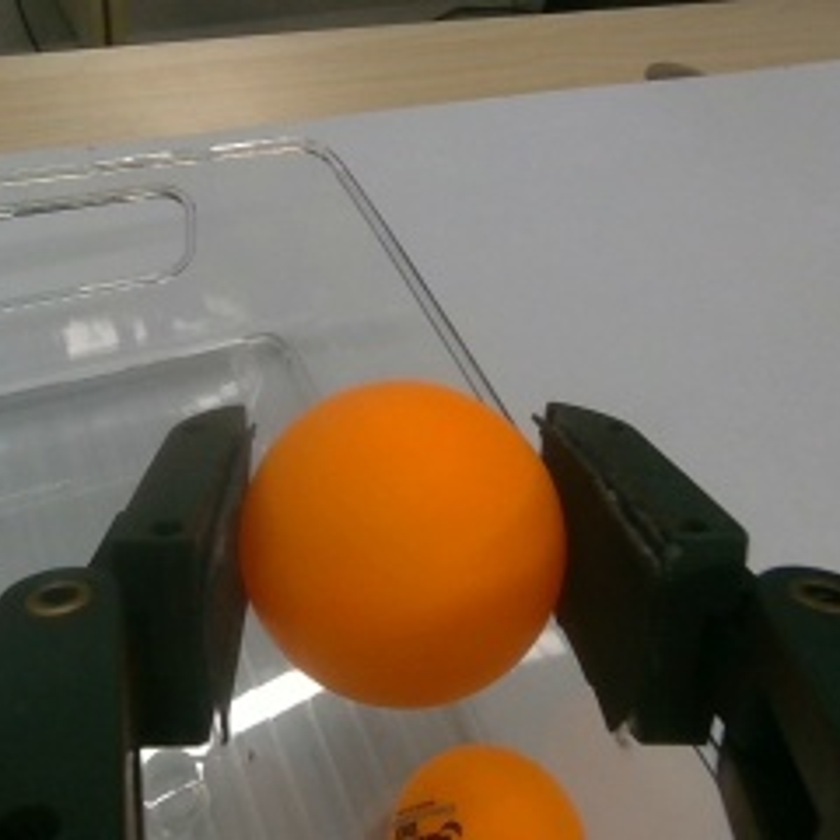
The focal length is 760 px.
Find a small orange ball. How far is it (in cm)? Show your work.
Pixel: (477, 796)
Edge pixels: (404, 792), (561, 792)
Size in the image = 561 - 404 = 157 px
Real size ≈ 3.2 cm
Distance from the camera = focal length × real size / size in the image = 760 × 3.2 / 157 = 15.5 cm
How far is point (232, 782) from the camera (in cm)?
18.1
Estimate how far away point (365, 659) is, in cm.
7.9
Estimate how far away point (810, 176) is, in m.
0.376
